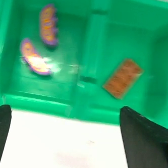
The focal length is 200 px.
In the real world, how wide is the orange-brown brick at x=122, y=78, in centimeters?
3.6 cm

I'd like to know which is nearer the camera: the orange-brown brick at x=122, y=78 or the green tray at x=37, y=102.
the green tray

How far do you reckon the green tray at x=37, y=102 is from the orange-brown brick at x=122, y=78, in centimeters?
14.3 cm

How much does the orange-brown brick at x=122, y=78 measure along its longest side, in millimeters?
68 mm

